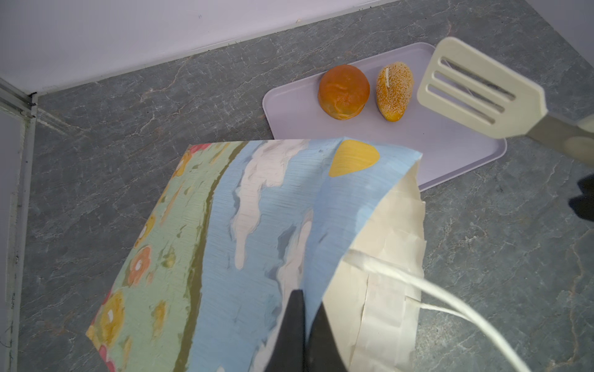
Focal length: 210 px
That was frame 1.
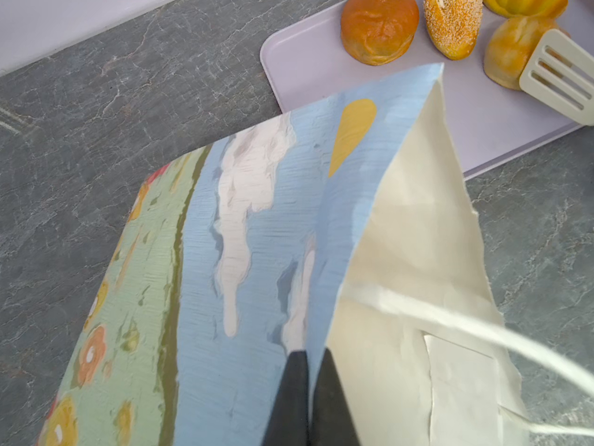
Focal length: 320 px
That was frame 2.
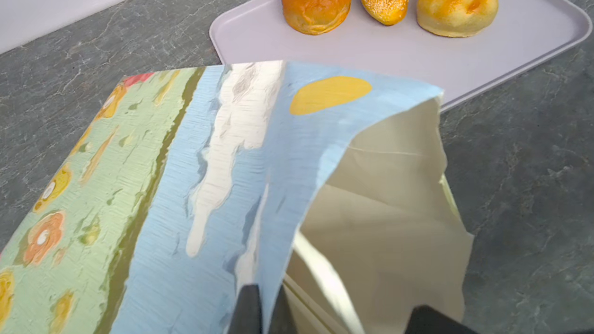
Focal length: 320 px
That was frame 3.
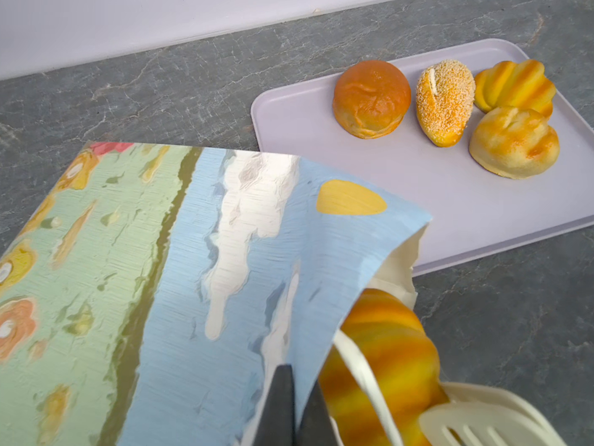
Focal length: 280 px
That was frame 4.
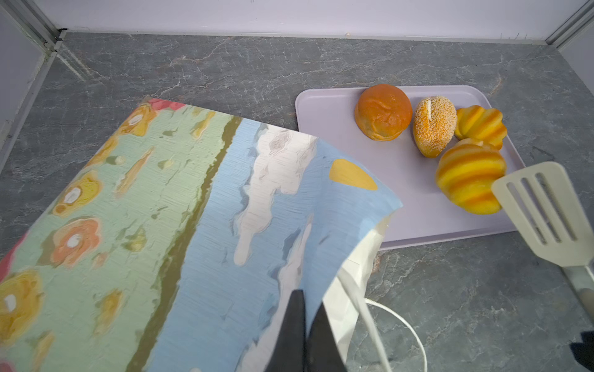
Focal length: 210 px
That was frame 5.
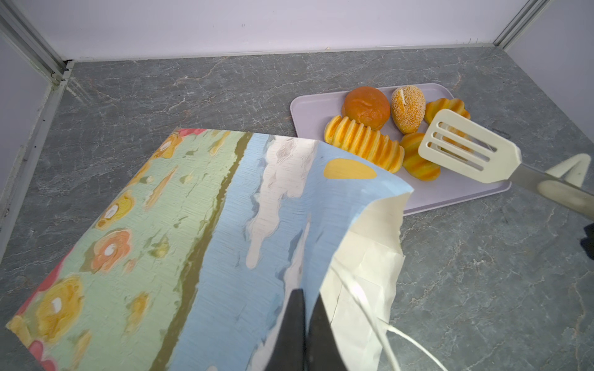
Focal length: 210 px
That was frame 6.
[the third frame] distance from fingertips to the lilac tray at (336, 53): 0.35 meters
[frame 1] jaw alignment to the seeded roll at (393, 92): Right: 0.16 meters, up: 0.06 meters
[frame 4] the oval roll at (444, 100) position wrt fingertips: Right: 0.18 meters, up: 0.06 meters, forward: 0.28 meters
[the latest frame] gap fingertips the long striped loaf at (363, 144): 0.31 meters
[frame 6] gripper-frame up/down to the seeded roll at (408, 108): Up: 0.03 meters
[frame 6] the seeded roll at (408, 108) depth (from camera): 0.40 meters
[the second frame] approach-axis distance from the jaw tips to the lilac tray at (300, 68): 0.37 meters
